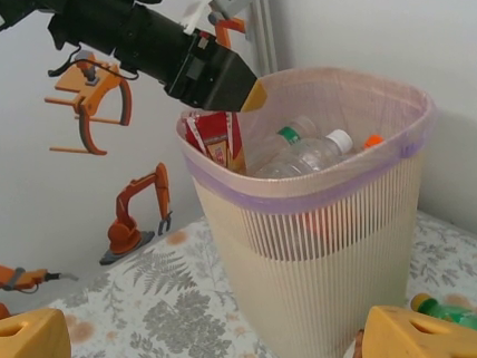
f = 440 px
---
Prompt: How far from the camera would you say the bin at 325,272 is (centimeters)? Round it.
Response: 45

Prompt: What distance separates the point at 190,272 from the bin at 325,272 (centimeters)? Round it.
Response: 35

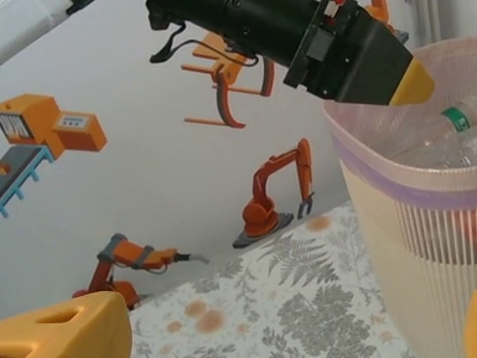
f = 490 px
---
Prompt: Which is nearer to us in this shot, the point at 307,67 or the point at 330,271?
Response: point at 307,67

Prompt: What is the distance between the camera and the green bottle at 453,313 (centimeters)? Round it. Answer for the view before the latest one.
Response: 53

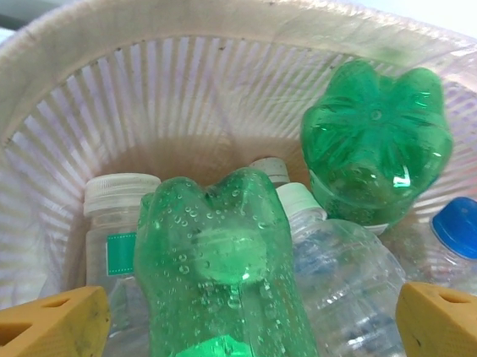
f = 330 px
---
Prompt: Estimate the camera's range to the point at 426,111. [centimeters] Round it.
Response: 13

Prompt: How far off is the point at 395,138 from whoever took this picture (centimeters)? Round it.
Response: 13

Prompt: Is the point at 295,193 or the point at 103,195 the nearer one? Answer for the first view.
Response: point at 295,193

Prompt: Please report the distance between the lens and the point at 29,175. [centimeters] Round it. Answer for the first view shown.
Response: 72

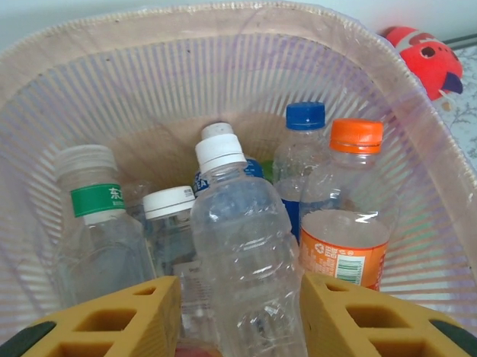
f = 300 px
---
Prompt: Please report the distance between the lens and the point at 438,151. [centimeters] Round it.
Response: 16

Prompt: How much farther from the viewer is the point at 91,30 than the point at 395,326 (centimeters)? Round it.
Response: 10

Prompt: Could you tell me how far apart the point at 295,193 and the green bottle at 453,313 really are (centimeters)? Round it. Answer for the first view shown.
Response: 29

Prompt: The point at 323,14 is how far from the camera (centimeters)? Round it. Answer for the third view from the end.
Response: 30

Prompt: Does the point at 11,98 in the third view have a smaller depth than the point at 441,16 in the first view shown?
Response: yes

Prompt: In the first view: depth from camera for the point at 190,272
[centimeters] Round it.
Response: 74

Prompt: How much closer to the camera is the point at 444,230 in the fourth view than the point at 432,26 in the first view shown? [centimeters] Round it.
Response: 49

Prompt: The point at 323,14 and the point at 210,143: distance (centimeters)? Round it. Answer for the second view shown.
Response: 52

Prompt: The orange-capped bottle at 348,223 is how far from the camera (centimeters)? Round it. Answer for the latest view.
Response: 18

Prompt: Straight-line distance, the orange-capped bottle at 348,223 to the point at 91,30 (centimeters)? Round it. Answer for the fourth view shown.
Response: 19

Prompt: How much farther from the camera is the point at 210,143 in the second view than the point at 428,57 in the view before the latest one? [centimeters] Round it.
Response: 67

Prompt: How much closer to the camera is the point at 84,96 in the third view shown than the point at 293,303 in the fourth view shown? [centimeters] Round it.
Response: 5

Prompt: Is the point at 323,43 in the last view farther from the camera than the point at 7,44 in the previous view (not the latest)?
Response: yes

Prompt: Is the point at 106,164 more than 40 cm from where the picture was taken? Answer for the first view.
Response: yes

